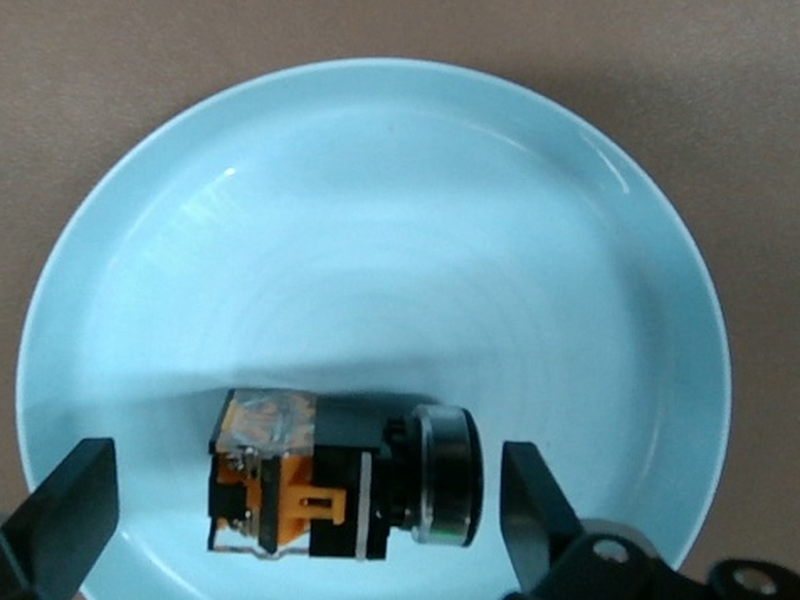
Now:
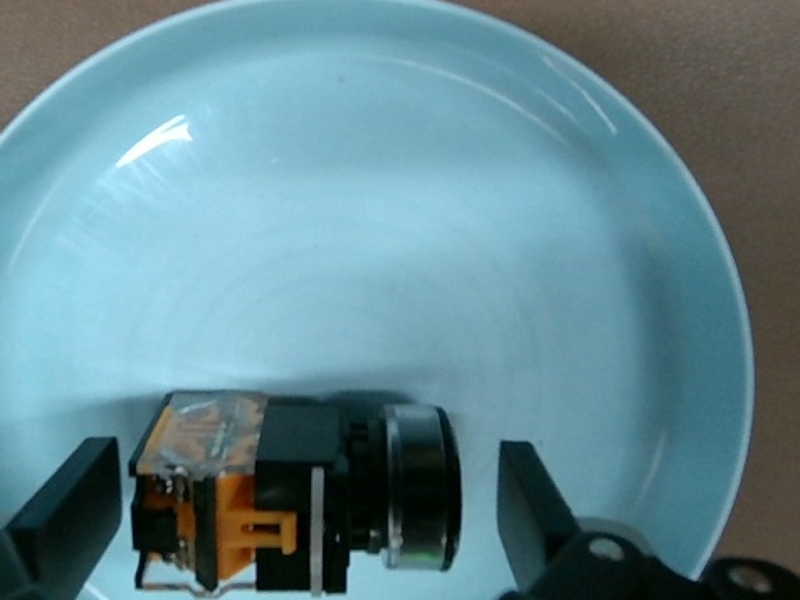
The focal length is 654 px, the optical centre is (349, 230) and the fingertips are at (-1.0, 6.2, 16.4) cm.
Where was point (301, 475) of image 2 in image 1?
[353, 458]
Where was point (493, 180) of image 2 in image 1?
[511, 213]
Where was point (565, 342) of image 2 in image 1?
[570, 351]
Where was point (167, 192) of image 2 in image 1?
[239, 217]
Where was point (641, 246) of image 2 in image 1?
[635, 271]
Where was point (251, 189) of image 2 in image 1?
[310, 217]
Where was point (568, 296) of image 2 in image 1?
[573, 312]
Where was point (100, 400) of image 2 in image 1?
[171, 392]
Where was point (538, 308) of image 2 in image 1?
[547, 322]
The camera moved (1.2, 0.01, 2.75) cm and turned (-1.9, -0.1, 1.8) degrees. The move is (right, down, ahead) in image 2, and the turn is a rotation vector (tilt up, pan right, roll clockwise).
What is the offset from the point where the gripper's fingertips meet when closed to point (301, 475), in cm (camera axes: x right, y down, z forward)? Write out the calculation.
Same point in image 1: (353, 458)
Lens distortion: small
With the camera's turn undone = (353, 458) rotated by (1.9, 0.1, -1.8) degrees = (361, 434)
Shift in x = 361 - 301 = 60 px
Pixels from centre = 361 - 349 = 12 px
Depth = (focal length × move right - pixels from centre × move ahead) / shift = (654 × 1.2 - 12 × 2.75) / 60 = (784.8 - 33) / 60 = 751.8 / 60 = 12.5 cm
Right of the camera = (x - centre x) × depth / focal length = (301 - 349) × 12.5 / 654 = -0.9 cm
Down from the camera = (y - centre y) × depth / focal length = (475 - 230) × 12.5 / 654 = 4.7 cm
Offset = (right, down, depth) - fingertips = (-0.9, 4.7, 12.5) - (-1.0, 6.2, 16.4) = (0.1, -1.5, -3.9) cm
Would closing now pinch that exact spot? no
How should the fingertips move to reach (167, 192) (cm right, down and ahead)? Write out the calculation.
Same point in image 1: (239, 217)
Lens distortion: small
With the camera's turn undone = (239, 217) rotated by (1.9, 0.1, -1.8) degrees = (239, 199)
Shift in x = 239 - 167 = 72 px
Pixels from centre = 239 - 349 = -110 px
Depth = (focal length × move right - pixels from centre × move ahead) / shift = (654 × 1.2 - (-110) × 2.75) / 72 = (784.8 - (-302.5)) / 72 = 1087.3 / 72 = 15.1 cm
Right of the camera = (x - centre x) × depth / focal length = (167 - 349) × 15.1 / 654 = -4.2 cm
Down from the camera = (y - centre y) × depth / focal length = (192 - 230) × 15.1 / 654 = -0.9 cm
Offset = (right, down, depth) - fingertips = (-4.2, -0.9, 15.1) - (-1.0, 6.2, 16.4) = (-3.2, -7.1, -1.3) cm
Would closing now pinch that exact spot? no
